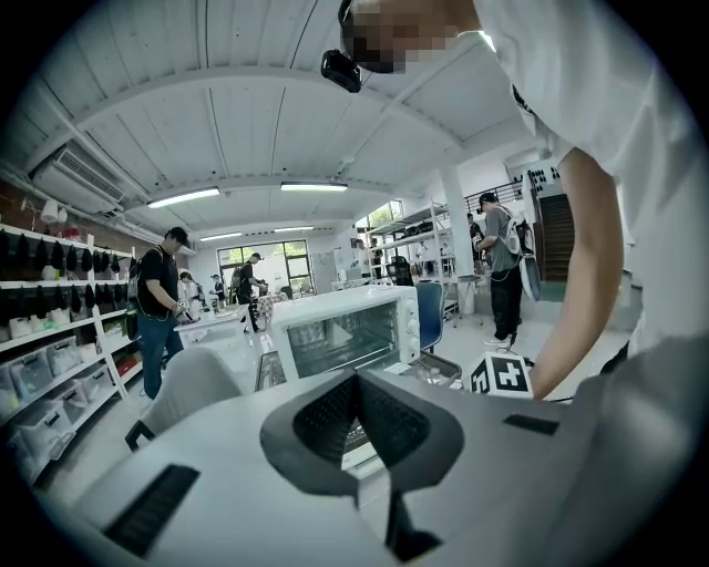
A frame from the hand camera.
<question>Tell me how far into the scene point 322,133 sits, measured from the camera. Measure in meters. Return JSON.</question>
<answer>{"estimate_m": 1.82}</answer>
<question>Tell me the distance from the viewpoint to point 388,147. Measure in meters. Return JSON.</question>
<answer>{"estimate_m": 2.30}</answer>
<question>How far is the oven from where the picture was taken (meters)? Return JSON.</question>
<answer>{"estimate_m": 0.62}</answer>
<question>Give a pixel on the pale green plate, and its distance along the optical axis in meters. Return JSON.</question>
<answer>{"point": null, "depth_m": null}</answer>
